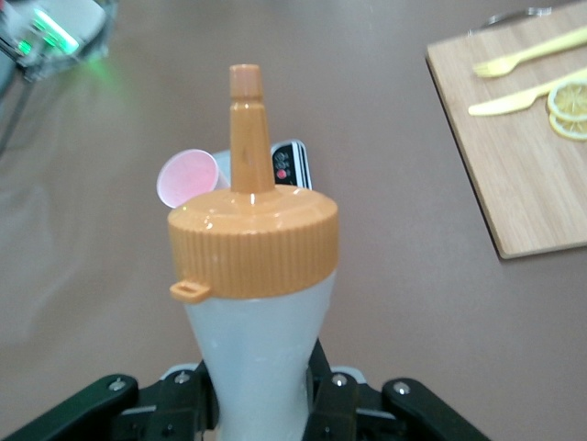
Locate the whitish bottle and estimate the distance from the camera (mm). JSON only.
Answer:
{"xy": [261, 349], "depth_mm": 102}

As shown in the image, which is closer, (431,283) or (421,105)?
(431,283)

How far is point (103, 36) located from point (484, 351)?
93.7cm

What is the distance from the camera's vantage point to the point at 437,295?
1.330 feet

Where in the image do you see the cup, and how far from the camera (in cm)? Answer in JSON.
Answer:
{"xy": [188, 177], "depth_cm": 40.9}

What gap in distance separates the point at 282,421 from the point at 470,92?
1.620 ft

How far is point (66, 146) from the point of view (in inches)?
26.45

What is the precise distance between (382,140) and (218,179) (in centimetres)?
24.3

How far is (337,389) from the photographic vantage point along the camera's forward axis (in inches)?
4.35

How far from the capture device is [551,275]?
0.383m

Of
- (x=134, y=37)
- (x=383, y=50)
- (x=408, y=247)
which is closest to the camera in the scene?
(x=408, y=247)

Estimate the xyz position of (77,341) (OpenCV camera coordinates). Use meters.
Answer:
(-0.312, 0.170, 0.502)

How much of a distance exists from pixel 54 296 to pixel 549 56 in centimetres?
78.5

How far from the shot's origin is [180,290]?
91 mm

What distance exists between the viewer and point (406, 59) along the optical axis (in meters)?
0.547

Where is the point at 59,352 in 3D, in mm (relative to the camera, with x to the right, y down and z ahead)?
(-339, 186, 502)

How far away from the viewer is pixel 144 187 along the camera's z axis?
582 mm

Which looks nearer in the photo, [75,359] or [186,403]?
[186,403]

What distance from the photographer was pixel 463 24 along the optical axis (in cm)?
54.5
